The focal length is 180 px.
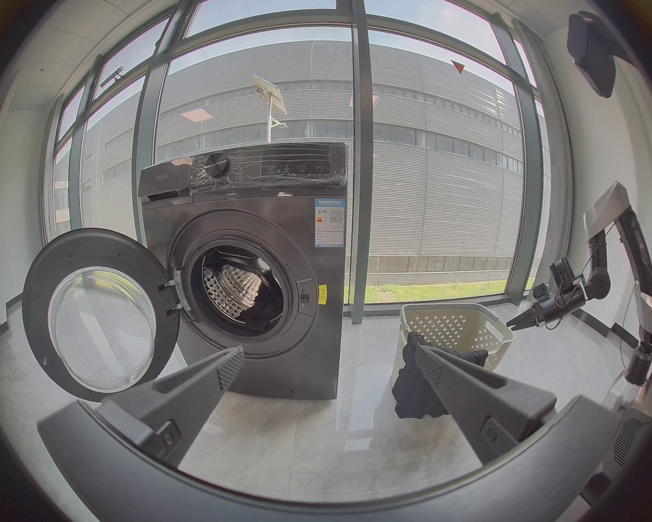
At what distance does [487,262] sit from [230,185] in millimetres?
1664

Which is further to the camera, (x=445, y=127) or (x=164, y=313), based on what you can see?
(x=445, y=127)

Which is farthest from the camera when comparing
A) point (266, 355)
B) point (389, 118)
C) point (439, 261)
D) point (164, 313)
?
point (439, 261)

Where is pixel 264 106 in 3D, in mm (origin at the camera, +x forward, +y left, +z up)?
(824, 354, 893)

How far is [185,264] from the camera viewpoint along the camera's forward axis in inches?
17.15

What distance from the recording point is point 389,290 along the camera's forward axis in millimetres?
1168

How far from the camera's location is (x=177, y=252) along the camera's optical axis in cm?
42.5

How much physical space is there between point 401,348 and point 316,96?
130.3 centimetres

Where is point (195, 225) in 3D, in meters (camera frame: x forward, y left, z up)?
(0.401, 0.334, 0.089)

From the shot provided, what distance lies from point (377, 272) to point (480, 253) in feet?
2.709

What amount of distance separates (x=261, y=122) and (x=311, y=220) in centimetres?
90.0

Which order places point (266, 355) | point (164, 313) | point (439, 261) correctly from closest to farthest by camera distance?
point (164, 313)
point (266, 355)
point (439, 261)

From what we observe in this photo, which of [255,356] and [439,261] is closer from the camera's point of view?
[255,356]

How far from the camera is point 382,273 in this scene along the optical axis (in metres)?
1.126

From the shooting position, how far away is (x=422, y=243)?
106.5 centimetres

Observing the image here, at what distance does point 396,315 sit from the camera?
45.99 inches

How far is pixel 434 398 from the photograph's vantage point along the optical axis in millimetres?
387

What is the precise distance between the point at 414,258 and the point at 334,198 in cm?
91.0

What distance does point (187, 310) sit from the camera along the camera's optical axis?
0.482 meters

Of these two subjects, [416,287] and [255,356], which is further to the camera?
[416,287]

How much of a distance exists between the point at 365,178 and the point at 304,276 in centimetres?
65.4

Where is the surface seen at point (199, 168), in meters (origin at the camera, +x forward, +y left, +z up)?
(0.354, 0.305, 0.222)

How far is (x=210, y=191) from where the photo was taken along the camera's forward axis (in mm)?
369
